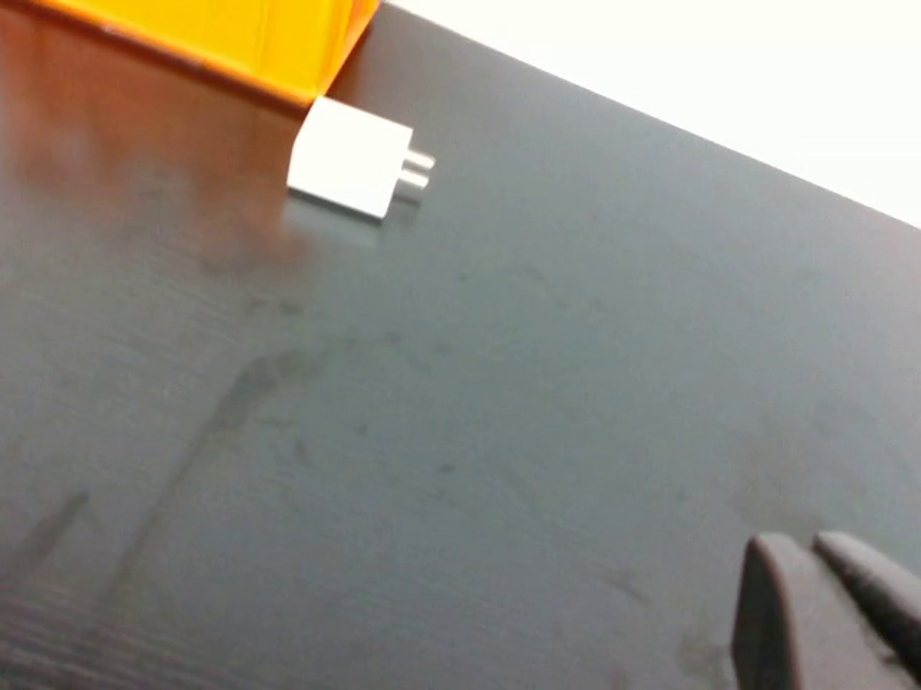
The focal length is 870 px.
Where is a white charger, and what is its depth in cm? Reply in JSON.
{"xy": [353, 154], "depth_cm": 44.5}
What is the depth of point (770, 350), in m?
0.493
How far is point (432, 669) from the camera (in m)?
0.314
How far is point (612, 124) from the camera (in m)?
0.602
